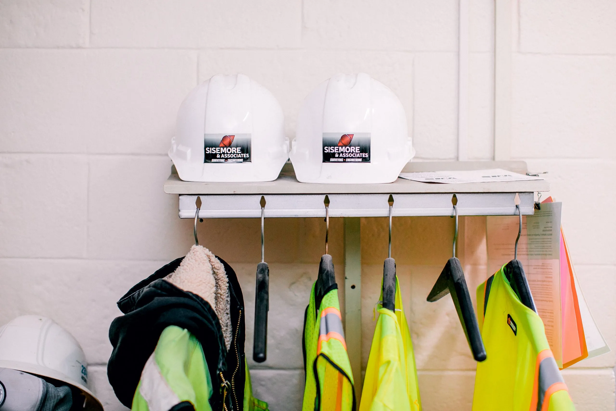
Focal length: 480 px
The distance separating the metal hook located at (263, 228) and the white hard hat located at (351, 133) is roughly 240 millimeters.
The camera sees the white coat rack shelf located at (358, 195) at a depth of 872 millimeters.
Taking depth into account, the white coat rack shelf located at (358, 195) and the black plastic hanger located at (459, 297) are 244 millimeters apart.
